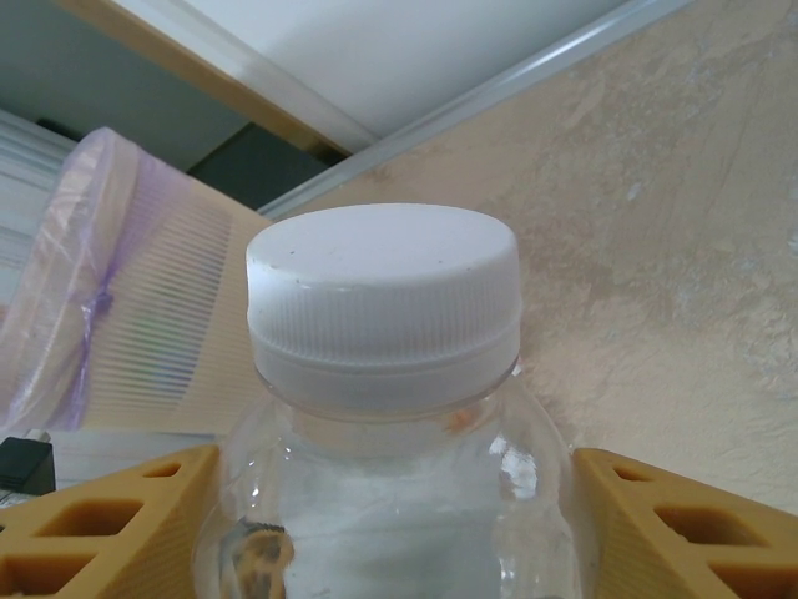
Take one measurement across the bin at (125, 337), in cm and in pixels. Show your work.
Physical size ≈ 21.9 cm
Edge pixels: (125, 428), (140, 148)
Apparent size = sqrt((140 - 125)^2 + (428 - 148)^2) = 280 px
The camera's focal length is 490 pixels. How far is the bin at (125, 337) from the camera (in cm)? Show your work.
Distance = focal length * physical size / apparent size = 490 * 21.9 / 280 = 38.3 cm
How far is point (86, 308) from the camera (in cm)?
33.1
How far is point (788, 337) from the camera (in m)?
0.29
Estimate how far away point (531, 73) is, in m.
0.51
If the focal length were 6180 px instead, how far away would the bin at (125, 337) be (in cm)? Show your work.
Distance = focal length * physical size / apparent size = 6180 * 21.9 / 280 = 483.4 cm
